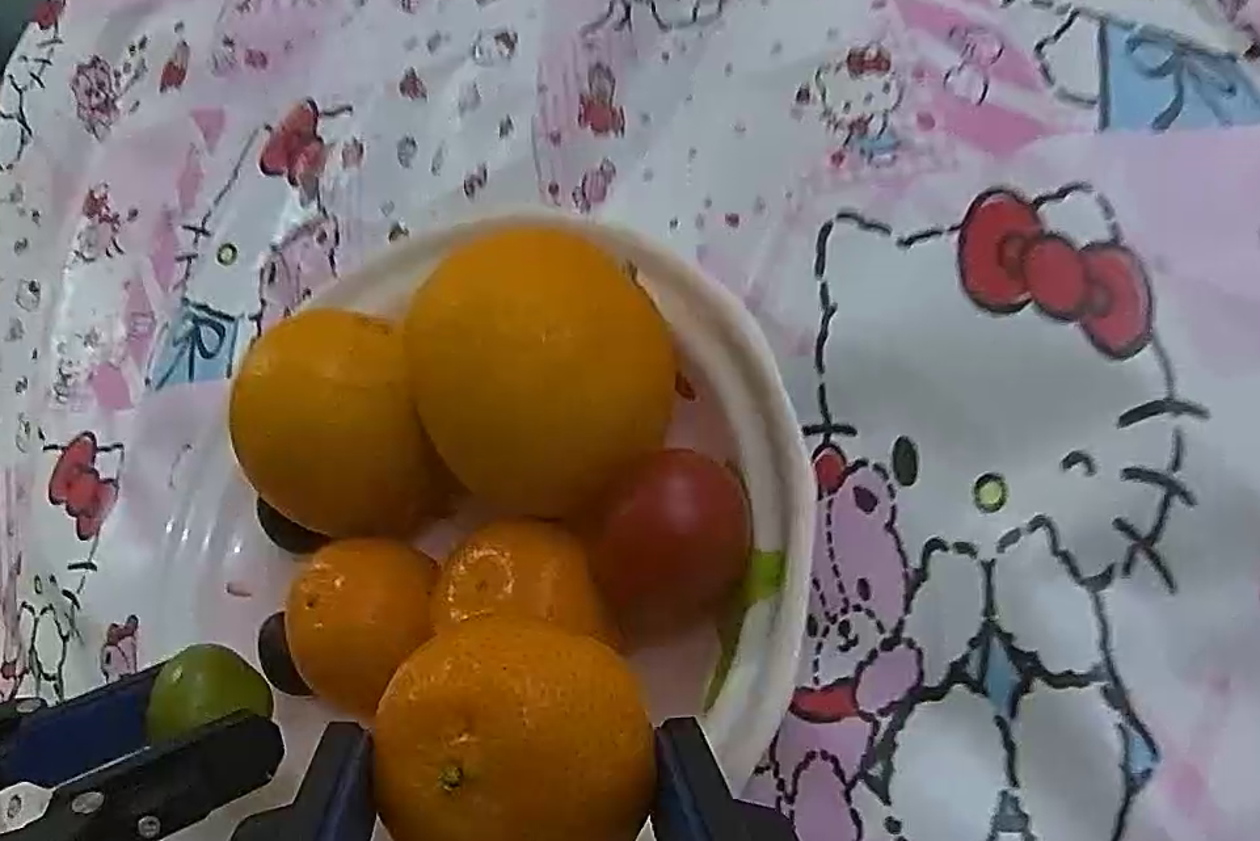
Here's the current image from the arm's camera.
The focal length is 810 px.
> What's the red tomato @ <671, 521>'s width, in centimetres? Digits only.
3.3
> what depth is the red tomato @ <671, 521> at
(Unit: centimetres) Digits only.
14.7
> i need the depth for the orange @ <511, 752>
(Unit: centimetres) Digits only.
10.6
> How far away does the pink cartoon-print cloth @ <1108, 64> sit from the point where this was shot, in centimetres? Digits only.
12.4
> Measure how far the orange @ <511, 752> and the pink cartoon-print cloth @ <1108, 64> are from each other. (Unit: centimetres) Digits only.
19.6
